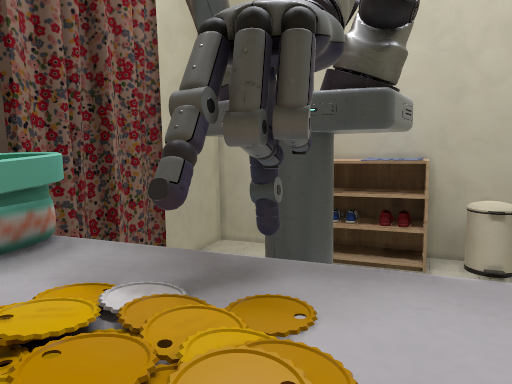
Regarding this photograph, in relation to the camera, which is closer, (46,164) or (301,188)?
(46,164)

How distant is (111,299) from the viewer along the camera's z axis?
0.126m

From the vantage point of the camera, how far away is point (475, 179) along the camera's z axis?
2.230 meters

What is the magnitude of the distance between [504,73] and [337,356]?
99.91 inches

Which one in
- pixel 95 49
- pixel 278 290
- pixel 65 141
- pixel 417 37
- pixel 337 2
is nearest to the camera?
pixel 278 290

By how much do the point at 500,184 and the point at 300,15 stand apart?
2433 millimetres

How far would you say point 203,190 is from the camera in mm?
2690

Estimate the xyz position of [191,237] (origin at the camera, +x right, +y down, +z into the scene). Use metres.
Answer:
(-0.436, 0.307, 2.565)

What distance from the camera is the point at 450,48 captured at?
2.205 metres

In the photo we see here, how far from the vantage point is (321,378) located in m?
0.083

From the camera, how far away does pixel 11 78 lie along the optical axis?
42.87 inches

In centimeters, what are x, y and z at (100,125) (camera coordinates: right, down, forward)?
(-57.9, -24.8, 141.4)

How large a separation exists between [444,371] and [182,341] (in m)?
0.064

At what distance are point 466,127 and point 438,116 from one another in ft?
0.544

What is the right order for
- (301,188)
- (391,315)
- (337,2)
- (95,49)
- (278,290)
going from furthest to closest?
(95,49), (301,188), (337,2), (278,290), (391,315)

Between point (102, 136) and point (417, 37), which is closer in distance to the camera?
point (102, 136)

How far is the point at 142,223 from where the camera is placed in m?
1.597

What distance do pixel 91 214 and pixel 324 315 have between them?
1474 millimetres

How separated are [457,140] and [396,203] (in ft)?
1.666

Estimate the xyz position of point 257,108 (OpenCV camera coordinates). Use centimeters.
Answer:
(0.1, -3.9, 17.7)

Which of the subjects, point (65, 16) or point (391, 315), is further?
point (65, 16)

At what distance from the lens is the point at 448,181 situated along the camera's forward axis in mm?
2287

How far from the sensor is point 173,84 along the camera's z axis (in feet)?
7.637
